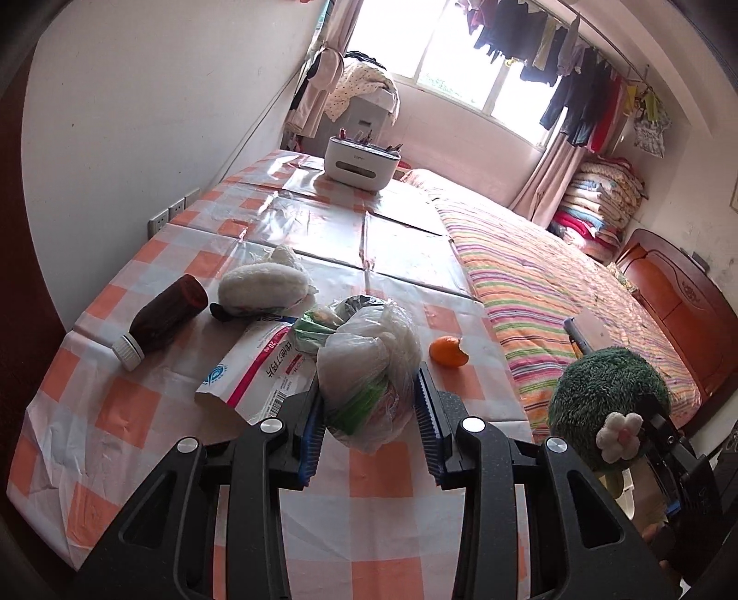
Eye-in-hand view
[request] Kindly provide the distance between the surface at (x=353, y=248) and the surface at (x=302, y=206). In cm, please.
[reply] Looks like 16.9 centimeters.
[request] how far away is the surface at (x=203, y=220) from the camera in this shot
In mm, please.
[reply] Roughly 406 millimeters.
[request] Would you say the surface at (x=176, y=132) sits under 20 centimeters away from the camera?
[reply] Nope.
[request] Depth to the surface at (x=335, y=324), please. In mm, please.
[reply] About 128 millimeters.
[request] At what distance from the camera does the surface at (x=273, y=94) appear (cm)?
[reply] About 97.0 centimeters.
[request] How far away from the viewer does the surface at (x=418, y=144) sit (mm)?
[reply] Its depth is about 2343 millimeters.
